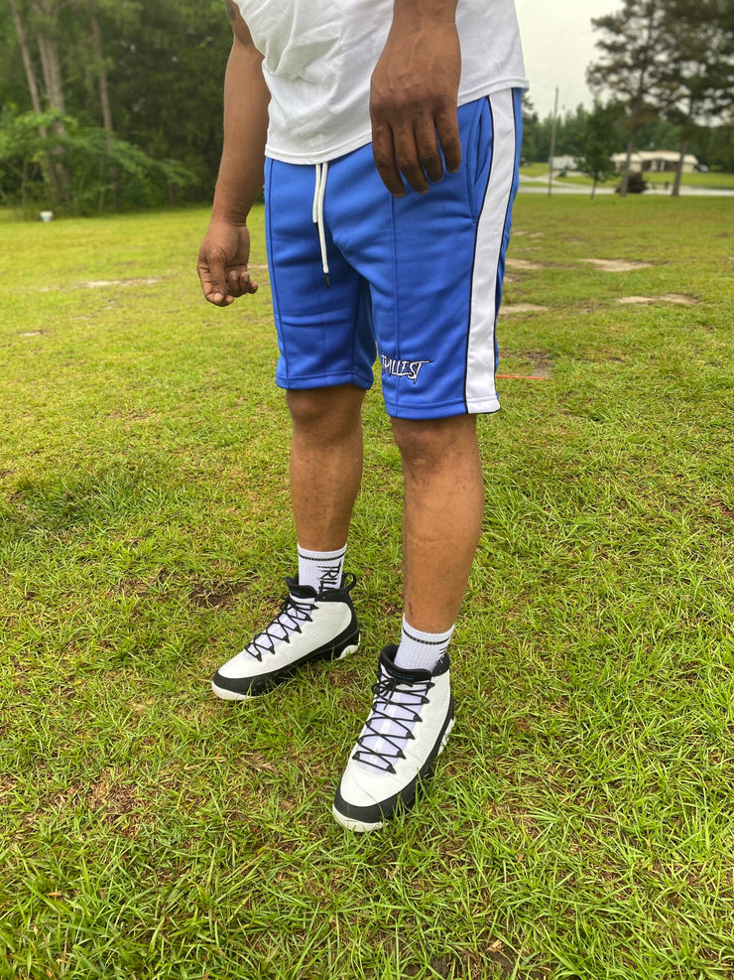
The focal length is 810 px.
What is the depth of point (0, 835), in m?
1.10
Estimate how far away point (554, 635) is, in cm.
143.0
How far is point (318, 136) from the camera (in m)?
1.12
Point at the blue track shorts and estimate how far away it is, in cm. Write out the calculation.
Position in the image: (397, 271)
Edge pixels: (331, 384), (507, 89)
Size in the image = √((507 - 331)² + (384 - 89)²) = 344 px
Physical size ≈ 46.2 cm
Depth = focal length × physical size / size in the image = 810 × 46.2 / 344 = 108.8 cm
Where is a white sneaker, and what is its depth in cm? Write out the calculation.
Position in the image: (395, 744)
Edge pixels: (357, 829), (444, 654)
Size in the image = √((444 - 357)² + (829 - 654)²) = 195 px
Physical size ≈ 28.1 cm
Depth = focal length × physical size / size in the image = 810 × 28.1 / 195 = 116.7 cm
